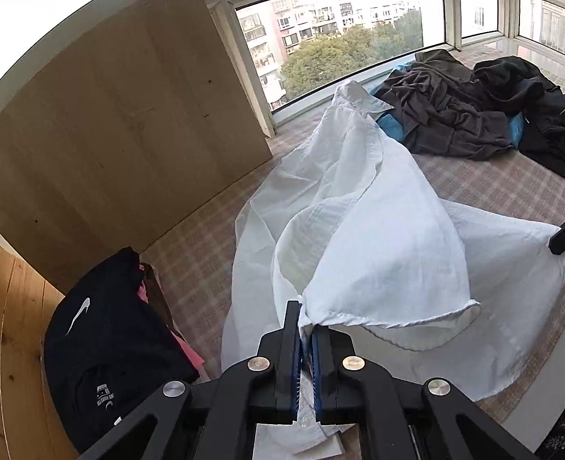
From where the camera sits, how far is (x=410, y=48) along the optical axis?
69.6 centimetres

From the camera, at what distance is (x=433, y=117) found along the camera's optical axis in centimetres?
41.9

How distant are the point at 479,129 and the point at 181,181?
1.813 ft

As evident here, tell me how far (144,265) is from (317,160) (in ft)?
1.060

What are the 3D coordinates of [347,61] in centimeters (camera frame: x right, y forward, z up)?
(16.8, 63.8, 46.3)

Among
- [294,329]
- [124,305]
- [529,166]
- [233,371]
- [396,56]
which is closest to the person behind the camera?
[233,371]

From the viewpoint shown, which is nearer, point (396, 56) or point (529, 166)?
point (529, 166)

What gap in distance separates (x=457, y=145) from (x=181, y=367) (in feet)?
1.707

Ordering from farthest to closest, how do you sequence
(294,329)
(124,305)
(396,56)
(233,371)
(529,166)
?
(396,56)
(529,166)
(124,305)
(294,329)
(233,371)

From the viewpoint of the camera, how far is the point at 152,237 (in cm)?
49.2

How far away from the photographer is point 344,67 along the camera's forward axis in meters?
0.645

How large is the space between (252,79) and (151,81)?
211mm

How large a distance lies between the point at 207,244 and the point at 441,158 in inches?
16.54

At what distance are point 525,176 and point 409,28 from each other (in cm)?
64.6

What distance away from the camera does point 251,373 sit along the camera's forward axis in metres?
0.073

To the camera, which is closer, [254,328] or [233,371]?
[233,371]

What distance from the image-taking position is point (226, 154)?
1.605ft

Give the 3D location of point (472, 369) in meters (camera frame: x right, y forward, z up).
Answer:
(0.166, 0.177, -0.124)

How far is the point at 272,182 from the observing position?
0.456 m

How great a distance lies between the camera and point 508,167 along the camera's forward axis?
0.349m

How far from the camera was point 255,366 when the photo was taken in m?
0.076

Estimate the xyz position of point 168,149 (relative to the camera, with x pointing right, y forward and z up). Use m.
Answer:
(-0.197, 0.432, 0.138)

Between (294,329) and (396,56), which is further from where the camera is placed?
(396,56)
